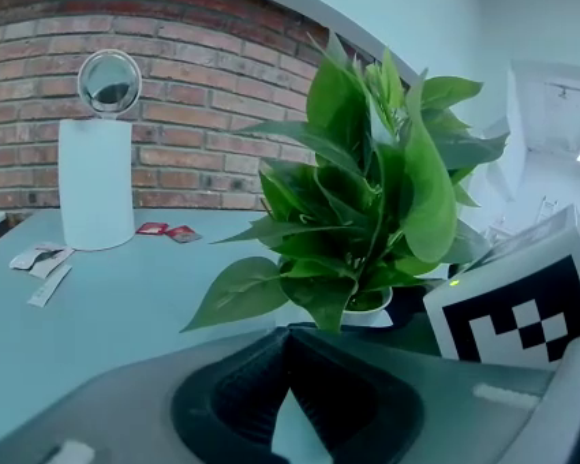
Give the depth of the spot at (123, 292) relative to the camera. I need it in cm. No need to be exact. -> 21 cm.
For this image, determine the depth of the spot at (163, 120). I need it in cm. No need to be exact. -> 44 cm.
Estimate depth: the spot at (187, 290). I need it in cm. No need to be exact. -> 25 cm.
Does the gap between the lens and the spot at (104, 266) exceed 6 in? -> Yep.
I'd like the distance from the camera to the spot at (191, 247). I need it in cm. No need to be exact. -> 35 cm.
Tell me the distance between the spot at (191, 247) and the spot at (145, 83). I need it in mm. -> 434 mm.
